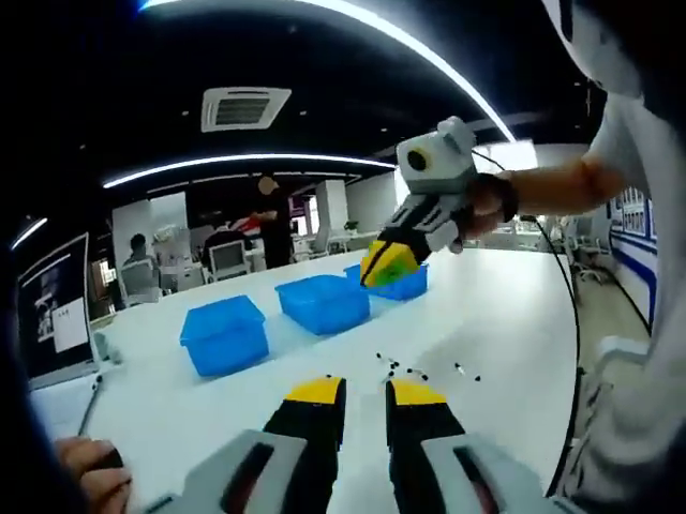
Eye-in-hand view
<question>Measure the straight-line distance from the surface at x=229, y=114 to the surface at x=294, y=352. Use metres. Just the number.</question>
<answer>2.73</answer>
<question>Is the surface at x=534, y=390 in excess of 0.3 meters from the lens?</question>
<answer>Nope.</answer>
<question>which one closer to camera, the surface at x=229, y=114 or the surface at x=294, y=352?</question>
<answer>surface at x=294, y=352</answer>
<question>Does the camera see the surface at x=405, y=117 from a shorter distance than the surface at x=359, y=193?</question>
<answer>Yep.</answer>
